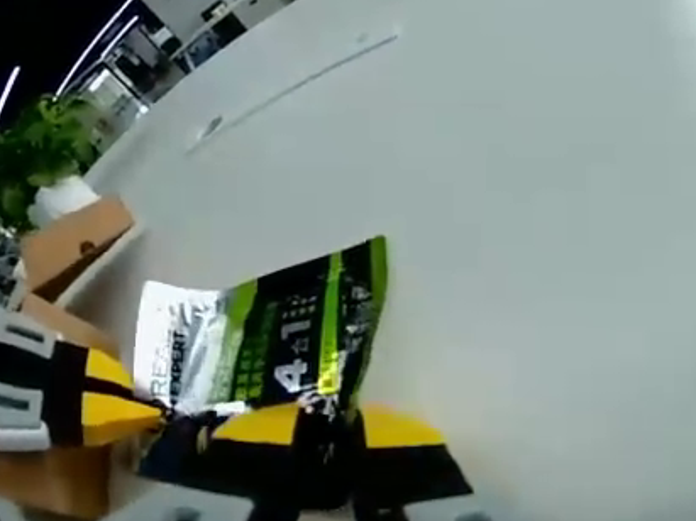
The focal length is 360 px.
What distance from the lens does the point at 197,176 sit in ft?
1.102

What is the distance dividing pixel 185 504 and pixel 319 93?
30.9 cm

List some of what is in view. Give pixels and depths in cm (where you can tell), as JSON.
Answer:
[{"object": "potted plant", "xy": [24, 161]}, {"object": "bag", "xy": [278, 330], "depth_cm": 15.3}, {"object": "white table", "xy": [583, 144], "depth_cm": 13.0}, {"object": "box", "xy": [71, 242], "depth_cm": 23.3}]

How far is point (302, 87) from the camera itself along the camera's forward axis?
0.324 meters

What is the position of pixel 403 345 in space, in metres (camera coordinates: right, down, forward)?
(0.021, 0.032, 0.131)

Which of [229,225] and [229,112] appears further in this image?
[229,112]

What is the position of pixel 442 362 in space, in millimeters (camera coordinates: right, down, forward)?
(34, 36, 120)

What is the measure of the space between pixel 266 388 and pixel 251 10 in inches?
124.96

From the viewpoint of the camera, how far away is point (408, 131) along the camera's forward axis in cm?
19.7

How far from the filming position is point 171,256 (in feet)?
0.888

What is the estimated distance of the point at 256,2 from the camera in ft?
7.575

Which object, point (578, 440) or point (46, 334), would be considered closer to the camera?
point (578, 440)

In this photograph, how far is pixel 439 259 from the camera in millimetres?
143

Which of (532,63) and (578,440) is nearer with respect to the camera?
(578,440)

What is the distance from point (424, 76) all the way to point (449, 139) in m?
0.078

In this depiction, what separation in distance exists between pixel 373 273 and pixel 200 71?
2.876 feet

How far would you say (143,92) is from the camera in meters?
4.716

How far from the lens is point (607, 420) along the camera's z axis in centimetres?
7.9
